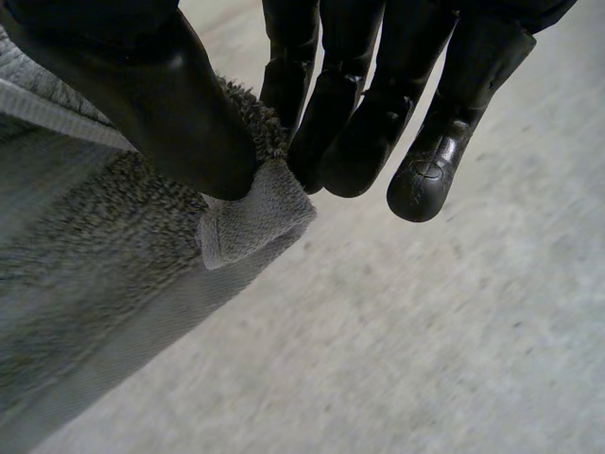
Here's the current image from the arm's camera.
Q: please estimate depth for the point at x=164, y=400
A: 0.507 m
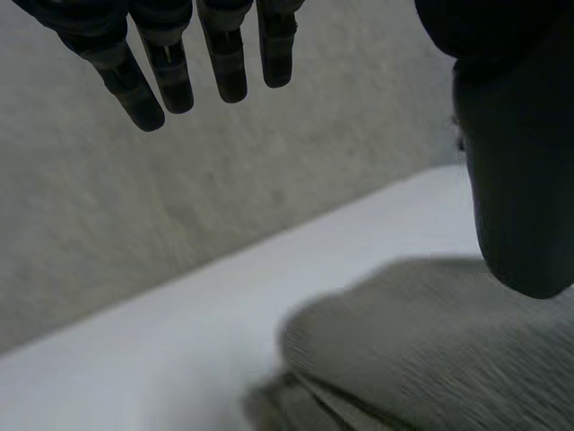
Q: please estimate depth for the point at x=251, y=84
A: 0.638 m
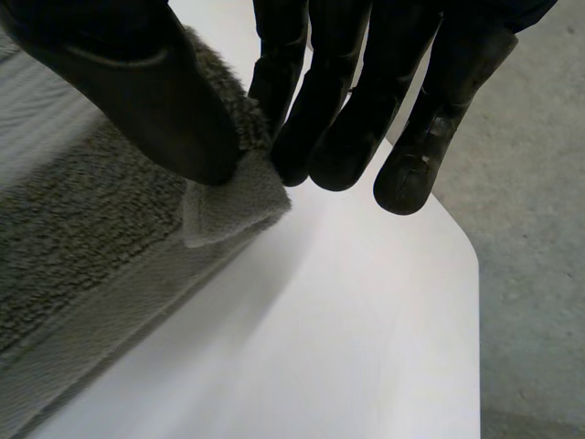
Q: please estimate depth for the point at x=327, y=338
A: 0.249 m
